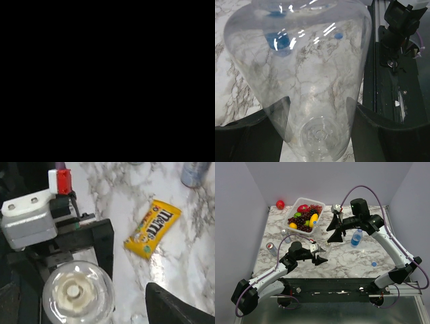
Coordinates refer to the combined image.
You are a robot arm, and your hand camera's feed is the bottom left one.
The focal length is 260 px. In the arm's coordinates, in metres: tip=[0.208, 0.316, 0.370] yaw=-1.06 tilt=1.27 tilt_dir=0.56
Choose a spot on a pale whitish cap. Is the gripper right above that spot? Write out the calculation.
Pale whitish cap: pixel (72, 290)
Where the gripper would land: (92, 304)
Error right in the image ≈ -0.014 m
Error up in the image ≈ 0.010 m
Image right, in the arm's axes = (cos(yaw), sin(yaw)) = (cos(-1.06), sin(-1.06)) = (0.489, -0.872)
Image up, in the arm's axes = (-sin(yaw), cos(yaw)) = (0.872, 0.489)
Move = error right · image right + error up · image up = -0.014 · (0.489, -0.872) + 0.010 · (0.872, 0.489) = (0.002, 0.017) m
New position = tip + move = (0.208, 0.316) + (0.002, 0.017) = (0.210, 0.333) m
Length of the move = √(0.002² + 0.017²) = 0.017 m
Lined up (within 0.02 m)? 0.017 < 0.02, so yes
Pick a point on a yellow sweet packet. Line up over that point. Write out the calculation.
Yellow sweet packet: pixel (153, 227)
Where the gripper would land: (92, 304)
Error right in the image ≈ 0.080 m
Error up in the image ≈ 0.210 m
Image right, in the arm's axes = (cos(yaw), sin(yaw)) = (cos(-1.06), sin(-1.06)) = (0.489, -0.872)
Image up, in the arm's axes = (-sin(yaw), cos(yaw)) = (0.872, 0.489)
Move = error right · image right + error up · image up = 0.080 · (0.489, -0.872) + 0.210 · (0.872, 0.489) = (0.222, 0.033) m
New position = tip + move = (0.208, 0.316) + (0.222, 0.033) = (0.430, 0.349) m
Length of the move = √(0.222² + 0.033²) = 0.224 m
Lined up before moving (within 0.02 m)? 0.224 ≥ 0.02, so no
